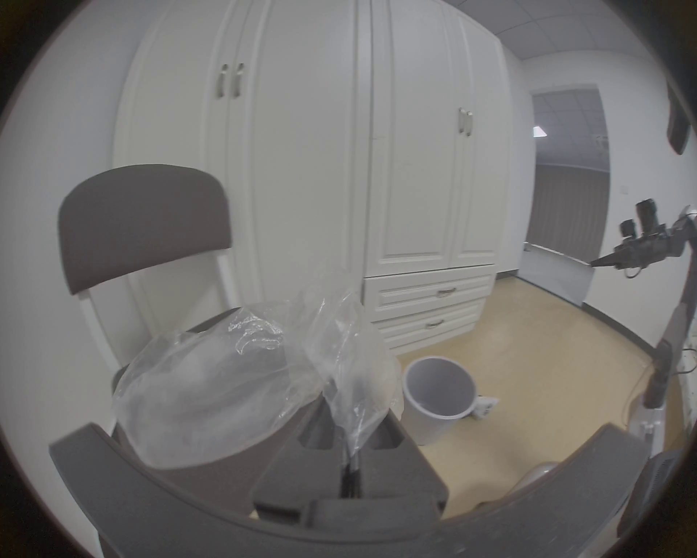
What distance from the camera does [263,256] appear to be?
50.8 cm

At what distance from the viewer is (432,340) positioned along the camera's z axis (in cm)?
92.3

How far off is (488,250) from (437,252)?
0.362 metres

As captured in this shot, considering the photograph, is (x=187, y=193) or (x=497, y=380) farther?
(x=497, y=380)

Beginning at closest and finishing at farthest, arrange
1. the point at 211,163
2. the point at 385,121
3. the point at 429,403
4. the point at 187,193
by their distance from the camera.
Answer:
the point at 187,193, the point at 211,163, the point at 385,121, the point at 429,403

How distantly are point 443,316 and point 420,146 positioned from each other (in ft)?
2.459

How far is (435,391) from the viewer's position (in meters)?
0.579

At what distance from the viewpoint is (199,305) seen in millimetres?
494

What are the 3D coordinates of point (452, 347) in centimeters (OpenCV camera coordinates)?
(56.4, 37.0, 91.4)

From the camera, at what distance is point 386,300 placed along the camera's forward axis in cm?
69.2

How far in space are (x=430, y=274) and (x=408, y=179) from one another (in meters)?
0.370

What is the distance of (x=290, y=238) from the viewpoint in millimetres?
515

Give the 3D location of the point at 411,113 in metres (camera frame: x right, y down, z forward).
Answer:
(0.202, -0.534, 0.462)

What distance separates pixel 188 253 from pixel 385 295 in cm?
60.8

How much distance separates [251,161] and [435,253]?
2.264ft

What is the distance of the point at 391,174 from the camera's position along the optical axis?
52.9 cm

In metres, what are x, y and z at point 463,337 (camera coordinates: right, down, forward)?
(0.684, 0.343, 0.988)

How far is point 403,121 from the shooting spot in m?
0.469

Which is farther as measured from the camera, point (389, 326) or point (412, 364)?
point (389, 326)

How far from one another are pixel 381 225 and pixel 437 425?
1.969ft

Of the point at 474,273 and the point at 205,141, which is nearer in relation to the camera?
the point at 205,141

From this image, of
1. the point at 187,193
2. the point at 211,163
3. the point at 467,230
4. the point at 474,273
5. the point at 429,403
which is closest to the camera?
the point at 187,193

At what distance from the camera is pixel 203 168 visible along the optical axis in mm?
367
